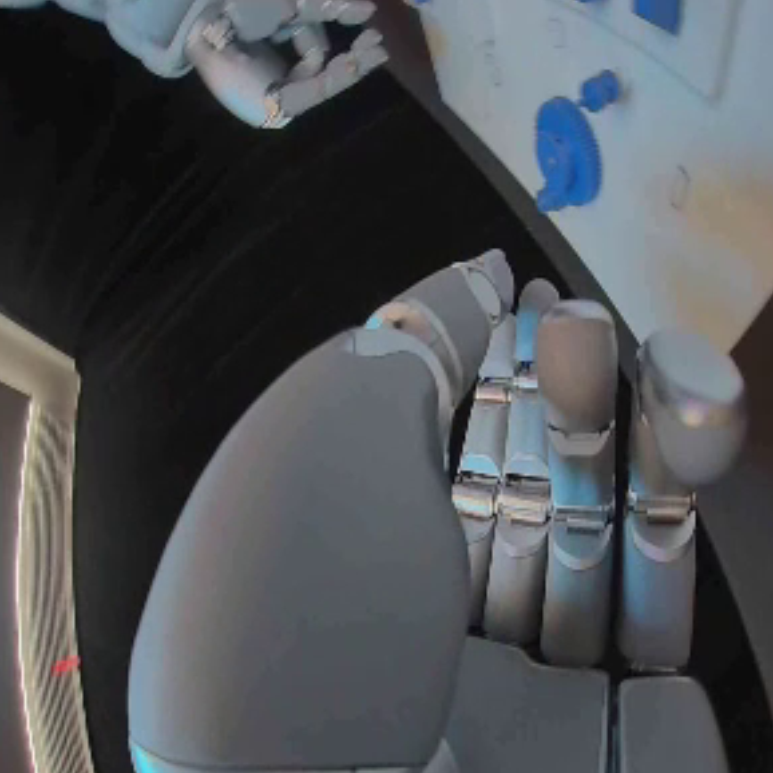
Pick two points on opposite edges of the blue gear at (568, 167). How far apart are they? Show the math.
Real span: about 5.7 cm
Edge pixels: (568, 100), (568, 204)
Span in the image = 204 - 100 = 104 px
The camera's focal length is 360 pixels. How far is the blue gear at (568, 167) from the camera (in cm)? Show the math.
Distance = focal length * real span / span in the image = 360 * 5.7 / 104 = 19.7 cm
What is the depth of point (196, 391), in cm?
96.8
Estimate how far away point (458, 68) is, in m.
0.30
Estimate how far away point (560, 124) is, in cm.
19.0
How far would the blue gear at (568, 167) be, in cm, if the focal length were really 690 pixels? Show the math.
Distance = focal length * real span / span in the image = 690 * 5.7 / 104 = 37.8 cm
